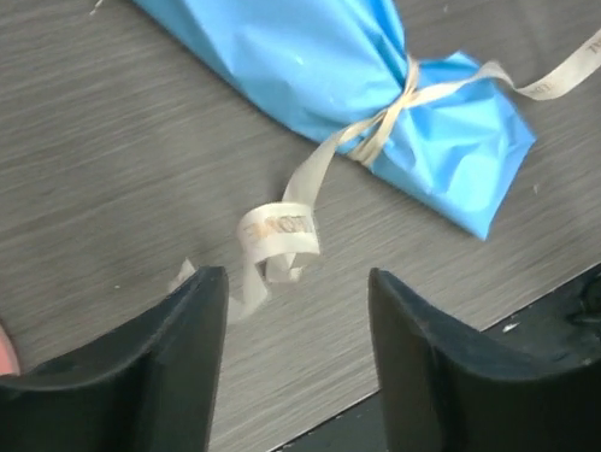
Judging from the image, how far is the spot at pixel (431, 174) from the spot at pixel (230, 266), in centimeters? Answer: 17.5 centimeters
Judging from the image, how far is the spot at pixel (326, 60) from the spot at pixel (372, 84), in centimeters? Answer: 3.8 centimeters
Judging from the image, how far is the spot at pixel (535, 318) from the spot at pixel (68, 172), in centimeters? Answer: 42.3 centimeters
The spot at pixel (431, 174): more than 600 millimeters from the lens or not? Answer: No
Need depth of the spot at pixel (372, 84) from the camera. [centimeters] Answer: 35.0 centimeters
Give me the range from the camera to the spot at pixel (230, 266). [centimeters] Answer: 37.3 centimeters
